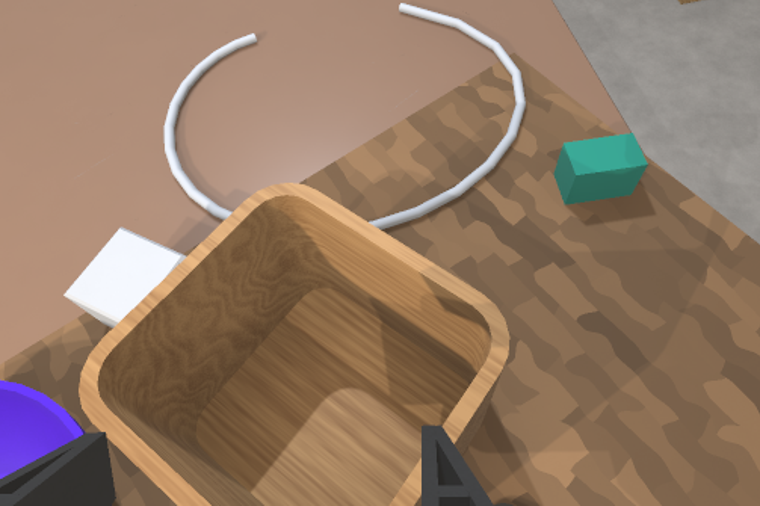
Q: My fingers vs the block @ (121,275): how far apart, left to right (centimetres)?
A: left by 9.9
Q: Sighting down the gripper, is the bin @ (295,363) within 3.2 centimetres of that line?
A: no
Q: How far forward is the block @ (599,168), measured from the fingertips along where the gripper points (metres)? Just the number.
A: 0.174
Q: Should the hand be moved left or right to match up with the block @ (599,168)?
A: right
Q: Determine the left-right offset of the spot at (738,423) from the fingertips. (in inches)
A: right by 6.8
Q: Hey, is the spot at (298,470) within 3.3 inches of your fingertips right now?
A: no
